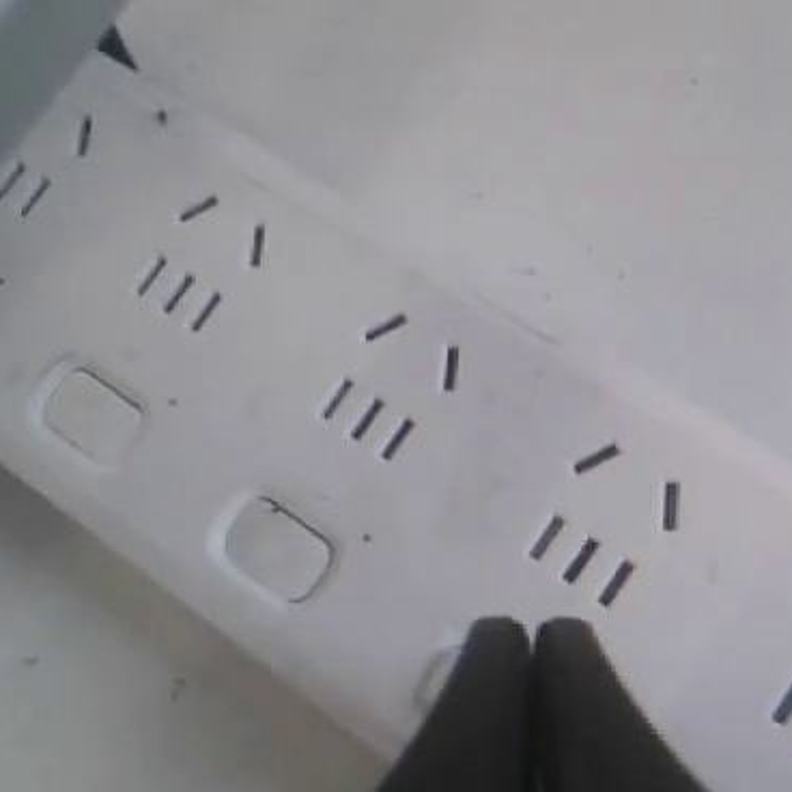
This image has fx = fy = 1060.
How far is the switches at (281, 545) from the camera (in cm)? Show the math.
Actual span ≈ 1.1 cm
Opposite edges: (255, 580), (300, 520)
Span in pixels = √((300 − 255)² + (580 − 520)²) = 75 px
Depth = focal length × actual span / span in pixels = 1060 × 1.1 / 75 = 15.5 cm
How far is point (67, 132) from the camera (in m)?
0.20
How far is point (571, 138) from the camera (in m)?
0.21
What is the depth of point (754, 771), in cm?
14.1
